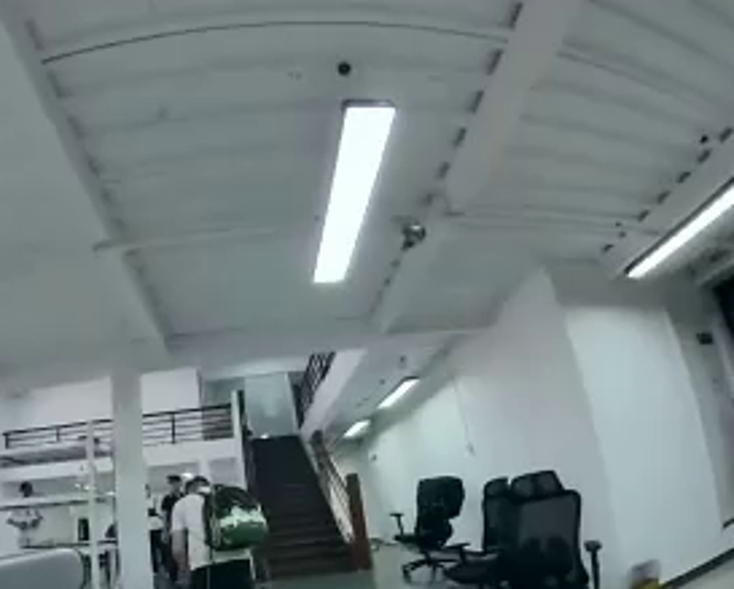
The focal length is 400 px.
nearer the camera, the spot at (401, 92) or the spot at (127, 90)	spot at (127, 90)
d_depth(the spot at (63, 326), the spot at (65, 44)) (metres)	1.4
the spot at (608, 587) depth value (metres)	2.6
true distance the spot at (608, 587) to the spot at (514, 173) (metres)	3.1
